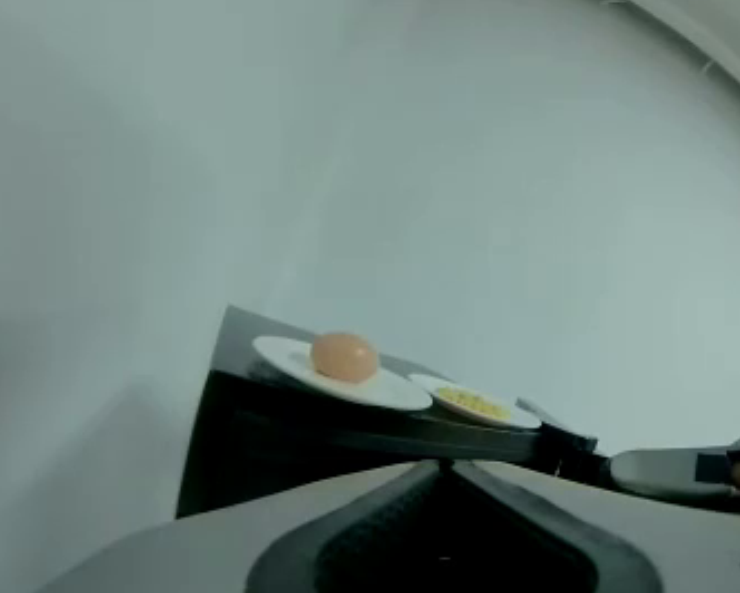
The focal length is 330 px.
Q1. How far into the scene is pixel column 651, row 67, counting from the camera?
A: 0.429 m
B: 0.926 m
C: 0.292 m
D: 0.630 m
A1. B

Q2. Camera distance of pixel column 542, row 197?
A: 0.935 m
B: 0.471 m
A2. A

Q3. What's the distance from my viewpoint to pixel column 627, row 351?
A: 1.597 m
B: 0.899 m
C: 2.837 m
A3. B

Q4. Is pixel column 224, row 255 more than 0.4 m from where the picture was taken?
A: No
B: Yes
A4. B

